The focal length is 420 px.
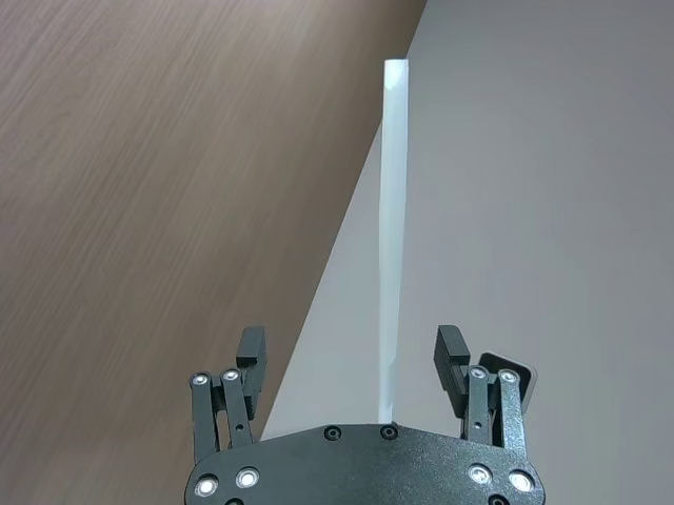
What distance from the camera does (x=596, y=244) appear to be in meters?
0.729

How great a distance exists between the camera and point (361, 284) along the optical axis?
2.819 ft

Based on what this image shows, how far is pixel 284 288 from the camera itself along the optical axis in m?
0.762

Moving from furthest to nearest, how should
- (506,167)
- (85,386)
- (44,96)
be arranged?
(506,167), (85,386), (44,96)

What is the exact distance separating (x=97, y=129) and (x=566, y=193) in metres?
0.764

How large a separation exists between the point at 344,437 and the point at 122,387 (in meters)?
0.428

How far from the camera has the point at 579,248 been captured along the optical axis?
0.738 metres

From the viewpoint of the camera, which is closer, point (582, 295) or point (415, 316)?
point (582, 295)

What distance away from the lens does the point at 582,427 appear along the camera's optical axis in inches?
26.01

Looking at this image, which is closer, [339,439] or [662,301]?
[339,439]

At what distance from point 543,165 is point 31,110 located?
81.1cm

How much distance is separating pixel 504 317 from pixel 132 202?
0.639m

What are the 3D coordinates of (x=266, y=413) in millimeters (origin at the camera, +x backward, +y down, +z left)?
(-843, 325, 141)

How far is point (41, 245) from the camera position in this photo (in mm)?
334

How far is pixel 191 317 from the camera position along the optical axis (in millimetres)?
537

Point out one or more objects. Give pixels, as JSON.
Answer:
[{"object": "straw", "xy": [392, 233]}]

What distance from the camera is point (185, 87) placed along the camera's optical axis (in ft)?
1.411

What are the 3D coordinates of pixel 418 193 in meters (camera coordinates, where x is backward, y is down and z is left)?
(-0.895, -0.133, -0.178)
